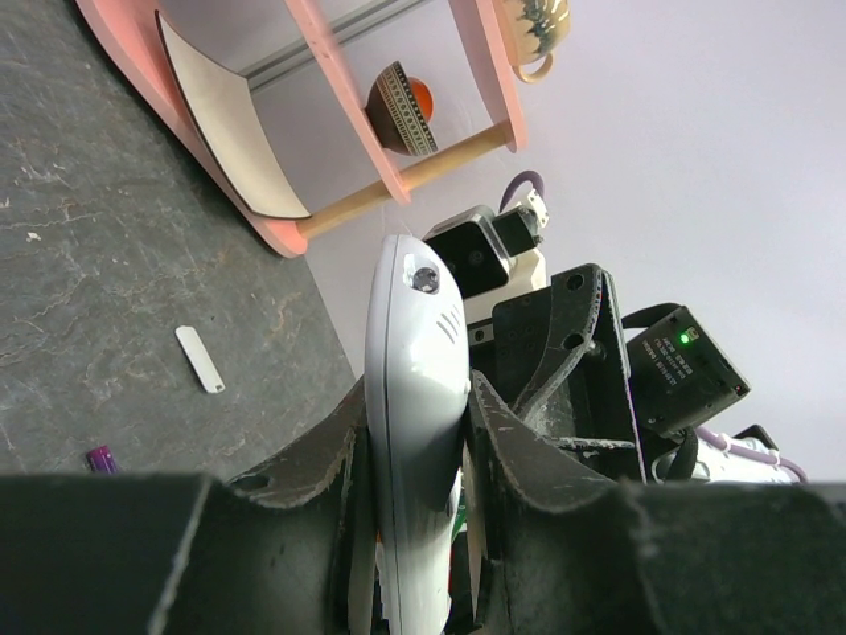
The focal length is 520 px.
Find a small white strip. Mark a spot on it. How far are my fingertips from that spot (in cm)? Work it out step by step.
Where the fingertips would meet: at (422, 386), depth ≈ 14.9 cm
Small white strip: at (187, 334), depth ≈ 43.0 cm
Forward = object depth − fingertip depth = 43.0 − 14.9 = 28.1 cm
Right of the fingertips ≈ -20.1 cm
Down from the fingertips ≈ -0.7 cm
Straight-line distance = √(forward² + right² + down²) = √(28.1² + (-20.1)² + (-0.7)²) = 34.6 cm
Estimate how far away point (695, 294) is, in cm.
77.7
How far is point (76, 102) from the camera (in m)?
0.42
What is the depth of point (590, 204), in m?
0.79
